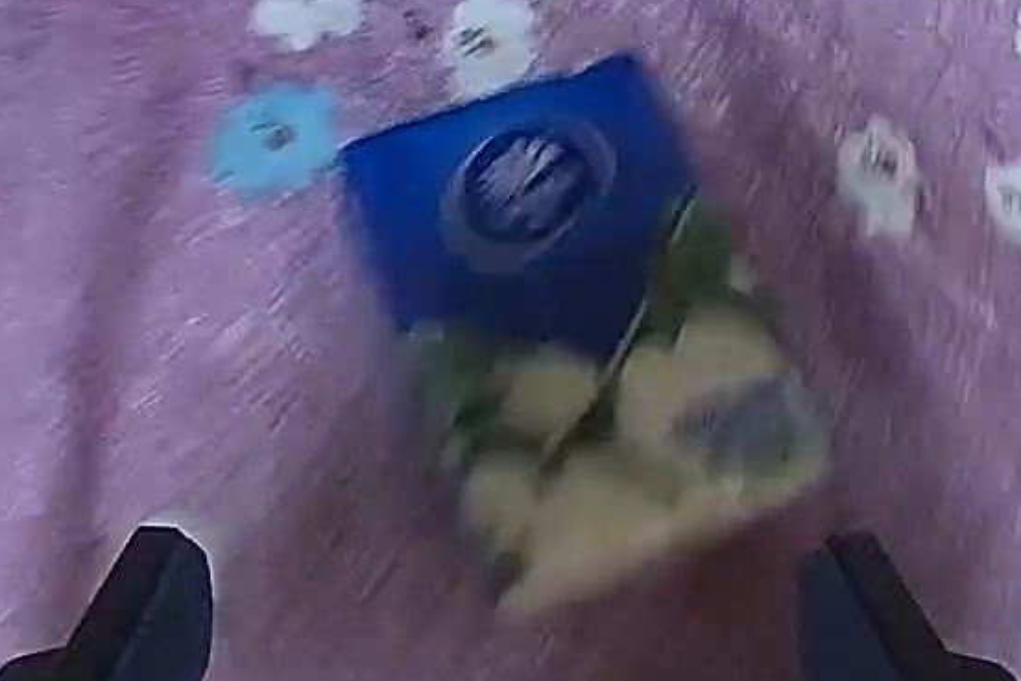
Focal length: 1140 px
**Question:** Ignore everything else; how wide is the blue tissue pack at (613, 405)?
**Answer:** 5.1 centimetres.

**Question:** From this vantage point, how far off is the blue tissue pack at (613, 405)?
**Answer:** 15.8 centimetres.

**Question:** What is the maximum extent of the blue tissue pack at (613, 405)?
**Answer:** 7.3 centimetres.

